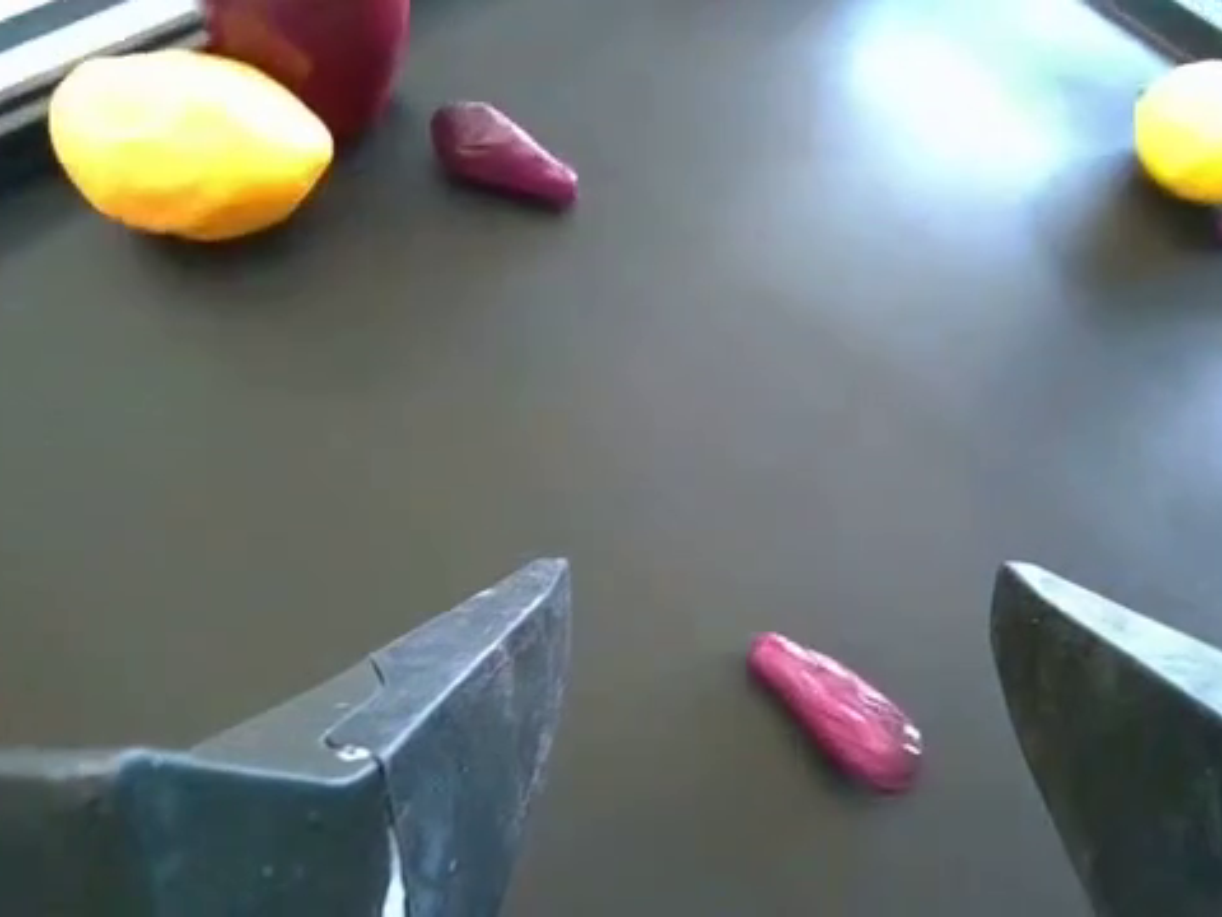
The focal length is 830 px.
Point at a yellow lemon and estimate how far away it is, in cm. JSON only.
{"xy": [194, 151], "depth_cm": 25.1}
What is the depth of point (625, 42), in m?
0.371
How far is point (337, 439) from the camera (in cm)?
26.8
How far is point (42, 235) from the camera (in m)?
0.281
